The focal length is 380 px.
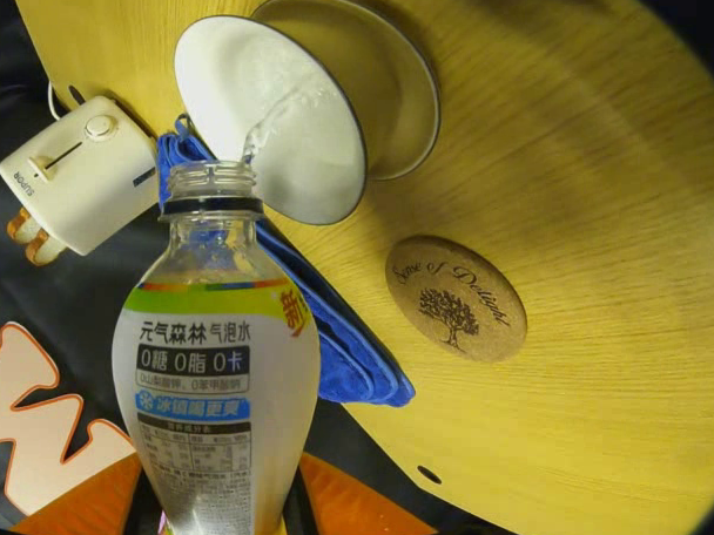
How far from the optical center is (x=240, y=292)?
8.2 cm

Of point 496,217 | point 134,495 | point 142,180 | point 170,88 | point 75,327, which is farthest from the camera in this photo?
point 75,327

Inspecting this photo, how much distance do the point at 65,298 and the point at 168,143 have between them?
0.431m

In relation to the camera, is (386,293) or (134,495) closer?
(134,495)

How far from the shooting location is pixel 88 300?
0.511 meters

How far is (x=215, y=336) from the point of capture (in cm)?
7.3

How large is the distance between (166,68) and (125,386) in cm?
27.2

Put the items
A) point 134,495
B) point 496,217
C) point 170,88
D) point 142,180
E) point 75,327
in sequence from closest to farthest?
1. point 134,495
2. point 496,217
3. point 170,88
4. point 142,180
5. point 75,327

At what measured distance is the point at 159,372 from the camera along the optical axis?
6.8 centimetres

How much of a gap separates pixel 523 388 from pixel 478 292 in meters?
0.099

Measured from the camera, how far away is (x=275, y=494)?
3.34 inches

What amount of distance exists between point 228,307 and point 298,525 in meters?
0.071

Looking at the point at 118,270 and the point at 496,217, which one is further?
the point at 118,270

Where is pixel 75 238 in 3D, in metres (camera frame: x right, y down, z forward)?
(-0.304, -0.046, 0.329)

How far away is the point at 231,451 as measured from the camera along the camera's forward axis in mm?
72

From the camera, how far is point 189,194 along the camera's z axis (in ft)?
0.283

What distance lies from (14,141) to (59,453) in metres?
0.676

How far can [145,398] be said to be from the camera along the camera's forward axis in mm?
68

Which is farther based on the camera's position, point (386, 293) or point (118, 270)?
point (118, 270)

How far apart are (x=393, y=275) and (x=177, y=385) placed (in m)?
0.178

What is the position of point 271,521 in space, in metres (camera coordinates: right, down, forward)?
(-0.018, 0.086, 0.087)

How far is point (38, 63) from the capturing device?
0.418 metres

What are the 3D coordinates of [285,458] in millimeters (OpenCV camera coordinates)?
(-15, 56, 84)
